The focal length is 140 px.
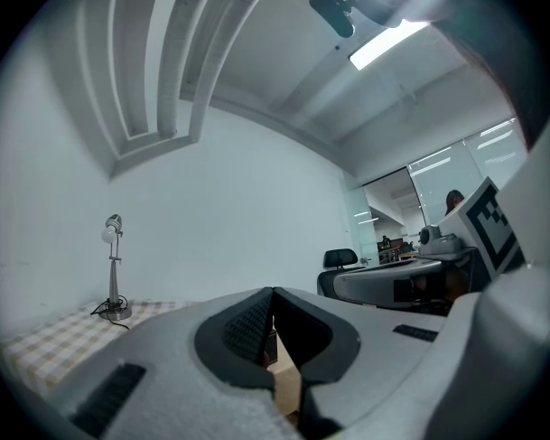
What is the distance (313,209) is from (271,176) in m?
0.57

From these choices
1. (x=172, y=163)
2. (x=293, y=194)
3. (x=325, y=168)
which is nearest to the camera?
(x=172, y=163)

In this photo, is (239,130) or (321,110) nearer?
(239,130)

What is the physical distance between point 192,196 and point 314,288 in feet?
4.08

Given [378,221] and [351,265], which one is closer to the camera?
[351,265]

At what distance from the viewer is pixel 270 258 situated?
986 millimetres

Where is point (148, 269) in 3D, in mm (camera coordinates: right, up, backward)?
(-686, -272, -551)

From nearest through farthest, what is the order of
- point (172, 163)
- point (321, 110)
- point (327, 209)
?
point (172, 163), point (327, 209), point (321, 110)

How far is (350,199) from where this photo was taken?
2032 millimetres

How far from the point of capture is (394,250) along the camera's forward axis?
3.76 meters

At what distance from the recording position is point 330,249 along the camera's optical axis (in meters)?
1.42

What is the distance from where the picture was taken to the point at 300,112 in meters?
2.09

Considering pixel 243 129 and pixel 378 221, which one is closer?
pixel 243 129

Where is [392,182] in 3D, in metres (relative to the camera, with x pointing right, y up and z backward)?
(3.890, 1.256, -3.633)

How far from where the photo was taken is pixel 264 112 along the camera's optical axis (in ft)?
5.49

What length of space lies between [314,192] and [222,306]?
1.57 meters

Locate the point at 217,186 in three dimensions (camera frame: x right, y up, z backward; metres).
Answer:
(-0.409, 0.238, -0.904)

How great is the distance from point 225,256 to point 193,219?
305 mm

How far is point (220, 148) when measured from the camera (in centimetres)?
99.7

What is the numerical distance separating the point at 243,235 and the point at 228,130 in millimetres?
975

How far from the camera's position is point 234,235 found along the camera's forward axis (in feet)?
2.90

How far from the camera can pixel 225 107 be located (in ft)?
4.30

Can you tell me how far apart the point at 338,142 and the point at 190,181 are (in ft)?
10.79
